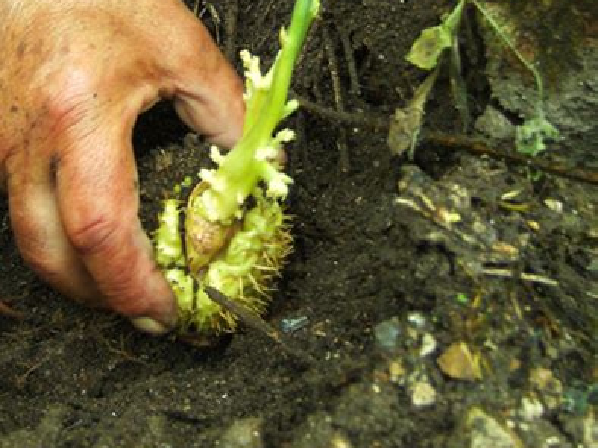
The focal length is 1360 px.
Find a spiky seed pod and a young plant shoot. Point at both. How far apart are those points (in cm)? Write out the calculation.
Spiky seed pod: at (226, 265), depth ≈ 59.2 cm
Young plant shoot: at (255, 173), depth ≈ 56.5 cm
Offset in the image plane ≈ 4.4 cm
Depth offset = 59.2 - 56.5 = 2.7 cm
Distance = sqrt(offset in the image plane^2 + depth offset^2) = sqrt(4.4^2 + 2.7^2) = 5.2 cm
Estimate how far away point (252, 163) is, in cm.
56.1
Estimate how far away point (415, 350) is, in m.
0.500
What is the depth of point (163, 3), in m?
0.638
